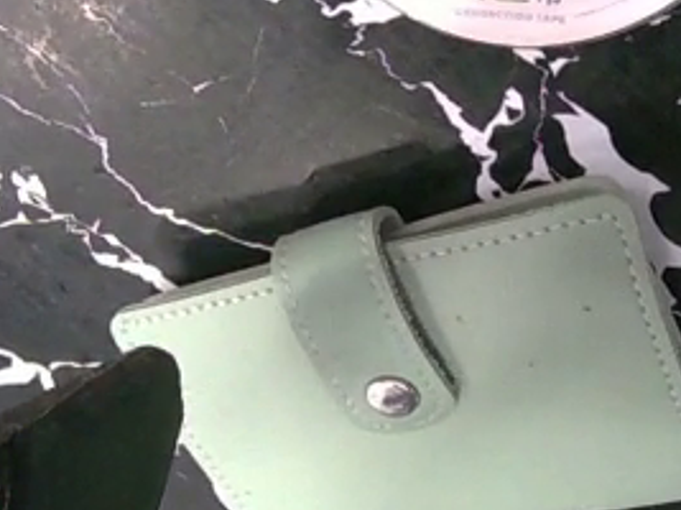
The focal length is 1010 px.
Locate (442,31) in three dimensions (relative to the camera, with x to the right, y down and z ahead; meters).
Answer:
(0.016, -0.035, 0.158)

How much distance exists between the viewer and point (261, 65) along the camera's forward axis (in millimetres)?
175

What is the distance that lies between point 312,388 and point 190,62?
6.4 centimetres

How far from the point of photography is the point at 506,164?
0.569ft

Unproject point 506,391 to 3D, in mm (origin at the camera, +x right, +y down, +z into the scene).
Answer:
(30, 25, 181)

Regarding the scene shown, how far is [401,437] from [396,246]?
4.3 cm

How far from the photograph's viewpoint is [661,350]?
16.5 cm

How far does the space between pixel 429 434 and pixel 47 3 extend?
102mm

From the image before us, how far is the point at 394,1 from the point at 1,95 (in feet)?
0.260

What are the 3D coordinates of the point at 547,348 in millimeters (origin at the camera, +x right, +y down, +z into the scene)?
(36, 16, 172)

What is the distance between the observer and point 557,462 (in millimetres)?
190

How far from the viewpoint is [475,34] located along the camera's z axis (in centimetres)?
15.6

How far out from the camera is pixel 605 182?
163 millimetres

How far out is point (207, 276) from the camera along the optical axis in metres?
0.209

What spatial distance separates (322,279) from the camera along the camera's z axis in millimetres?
178

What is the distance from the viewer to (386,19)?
0.164 meters

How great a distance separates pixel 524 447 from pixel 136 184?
89 mm
